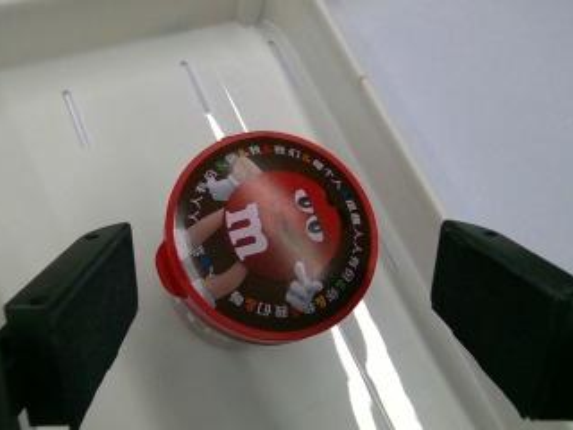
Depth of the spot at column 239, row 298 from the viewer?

105 mm

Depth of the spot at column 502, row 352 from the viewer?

79 mm

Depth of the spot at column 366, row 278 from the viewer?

118 mm

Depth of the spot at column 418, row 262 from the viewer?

204 mm

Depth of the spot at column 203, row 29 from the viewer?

220 mm

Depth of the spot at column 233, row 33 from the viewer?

227 mm

